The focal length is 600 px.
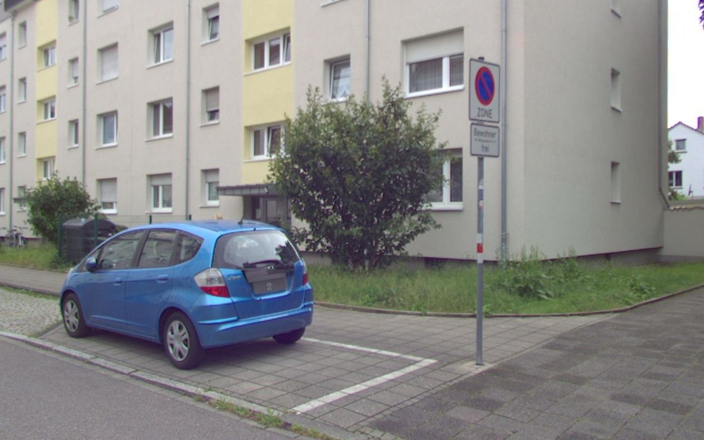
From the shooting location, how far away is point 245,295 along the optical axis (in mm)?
6117

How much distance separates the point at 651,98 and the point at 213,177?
15.3m

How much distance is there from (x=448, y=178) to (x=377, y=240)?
132 inches

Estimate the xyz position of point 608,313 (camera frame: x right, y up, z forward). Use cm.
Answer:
(394, -141, 955)

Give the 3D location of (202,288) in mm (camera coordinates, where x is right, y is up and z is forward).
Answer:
(-1506, -669, 5985)

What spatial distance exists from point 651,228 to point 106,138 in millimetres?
21554

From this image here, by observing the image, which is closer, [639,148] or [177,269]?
[177,269]

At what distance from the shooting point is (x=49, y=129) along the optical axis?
28017mm

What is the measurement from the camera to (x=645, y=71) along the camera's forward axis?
2070 centimetres

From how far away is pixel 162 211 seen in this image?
22.3m

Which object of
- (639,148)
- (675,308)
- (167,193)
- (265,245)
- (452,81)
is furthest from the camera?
(167,193)

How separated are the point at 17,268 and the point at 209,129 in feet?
24.1

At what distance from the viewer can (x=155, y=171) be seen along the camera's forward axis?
22.2 m

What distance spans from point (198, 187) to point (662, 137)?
54.0ft

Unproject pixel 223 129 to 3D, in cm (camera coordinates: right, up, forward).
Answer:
(-427, 293, 1973)

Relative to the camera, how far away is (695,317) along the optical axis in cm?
938

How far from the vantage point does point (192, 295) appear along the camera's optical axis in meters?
6.00

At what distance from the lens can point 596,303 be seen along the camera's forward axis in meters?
9.85

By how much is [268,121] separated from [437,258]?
706 centimetres

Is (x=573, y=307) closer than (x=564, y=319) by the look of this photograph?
No

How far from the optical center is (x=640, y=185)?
792 inches

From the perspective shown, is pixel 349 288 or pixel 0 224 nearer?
pixel 349 288

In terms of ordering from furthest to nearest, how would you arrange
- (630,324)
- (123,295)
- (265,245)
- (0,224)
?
(0,224), (630,324), (265,245), (123,295)
